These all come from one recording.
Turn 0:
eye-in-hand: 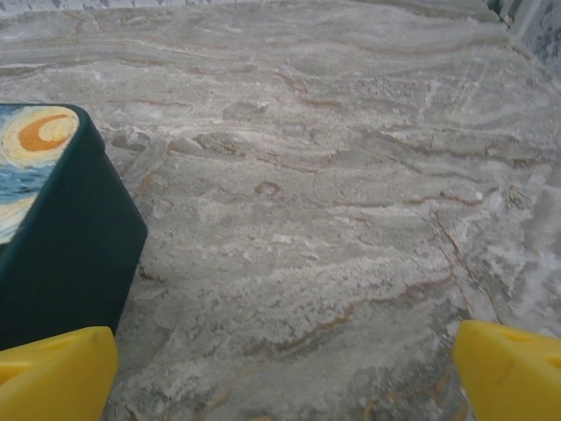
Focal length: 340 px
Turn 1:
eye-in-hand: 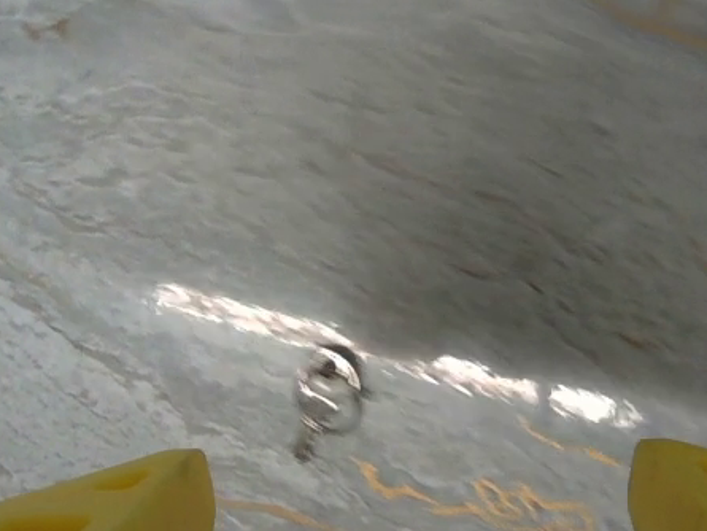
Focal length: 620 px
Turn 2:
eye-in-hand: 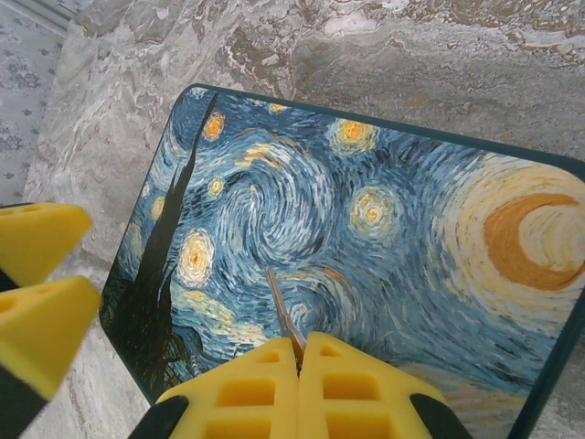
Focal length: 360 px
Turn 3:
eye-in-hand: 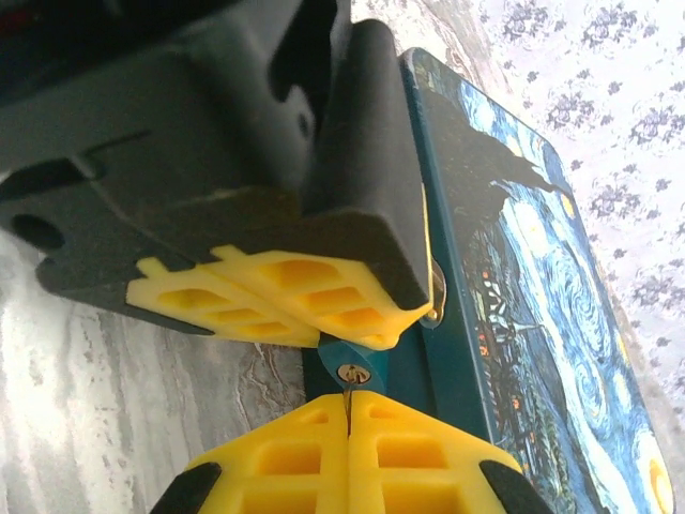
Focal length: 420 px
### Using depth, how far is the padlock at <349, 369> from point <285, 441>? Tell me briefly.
About 1.4 inches.

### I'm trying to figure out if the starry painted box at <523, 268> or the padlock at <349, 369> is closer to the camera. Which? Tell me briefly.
The padlock is closest.

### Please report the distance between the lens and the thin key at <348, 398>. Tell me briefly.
The thin key at <348, 398> sits about 3.4 inches away.

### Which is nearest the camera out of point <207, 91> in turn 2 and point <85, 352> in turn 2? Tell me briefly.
The closer one is point <207, 91> in turn 2.

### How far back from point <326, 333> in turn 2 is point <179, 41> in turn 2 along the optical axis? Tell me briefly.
9.8 inches.

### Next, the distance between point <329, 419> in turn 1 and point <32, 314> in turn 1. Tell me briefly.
That's roughly 3.2 inches.

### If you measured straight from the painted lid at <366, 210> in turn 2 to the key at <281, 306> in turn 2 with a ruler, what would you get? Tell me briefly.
They're about 1.5 inches apart.

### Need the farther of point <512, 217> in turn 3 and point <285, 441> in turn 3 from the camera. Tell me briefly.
Point <512, 217> in turn 3 is the more distant one.

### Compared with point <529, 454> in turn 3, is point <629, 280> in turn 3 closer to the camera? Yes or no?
No.

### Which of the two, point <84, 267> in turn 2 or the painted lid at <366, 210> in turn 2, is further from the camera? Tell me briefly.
Looks like point <84, 267> in turn 2.

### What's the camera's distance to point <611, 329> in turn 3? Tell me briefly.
Looks like 7.1 inches.

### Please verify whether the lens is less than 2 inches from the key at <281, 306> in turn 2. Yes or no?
No.

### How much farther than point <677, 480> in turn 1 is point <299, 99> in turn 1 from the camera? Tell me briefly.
It's 2.2 inches farther away.

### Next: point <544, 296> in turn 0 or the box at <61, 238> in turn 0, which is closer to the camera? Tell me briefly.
The box at <61, 238> in turn 0 is closest.

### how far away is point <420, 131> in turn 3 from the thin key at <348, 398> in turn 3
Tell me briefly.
About 3.2 inches apart.

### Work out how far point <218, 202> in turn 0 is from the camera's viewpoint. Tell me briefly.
I'd say 7.9 inches.

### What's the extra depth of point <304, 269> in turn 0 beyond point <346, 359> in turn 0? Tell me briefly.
Roughly 1.0 inches.

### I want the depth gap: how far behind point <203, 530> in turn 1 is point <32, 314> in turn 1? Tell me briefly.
Approximately 2.7 inches.

